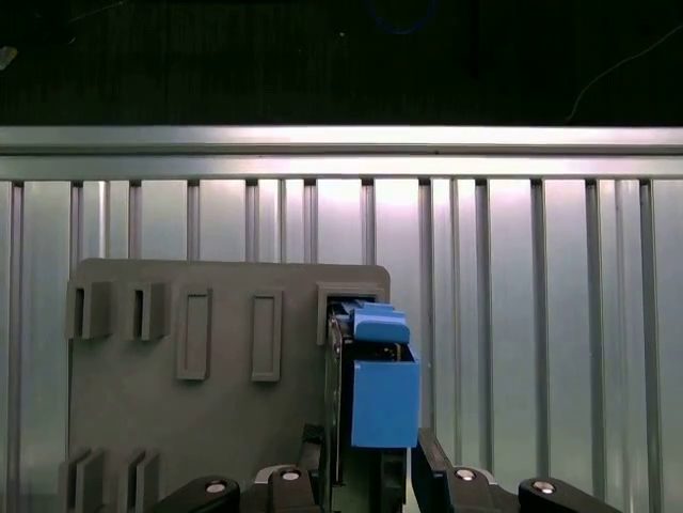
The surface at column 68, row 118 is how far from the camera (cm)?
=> 106.3 cm.
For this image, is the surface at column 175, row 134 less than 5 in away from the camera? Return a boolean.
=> False
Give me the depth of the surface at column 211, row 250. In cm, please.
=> Looks like 28.4 cm.
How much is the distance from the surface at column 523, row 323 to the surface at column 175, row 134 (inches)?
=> Just about 10.7 in.
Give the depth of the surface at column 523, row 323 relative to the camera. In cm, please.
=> The surface at column 523, row 323 sits about 29.2 cm away.
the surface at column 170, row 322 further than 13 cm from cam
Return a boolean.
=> True
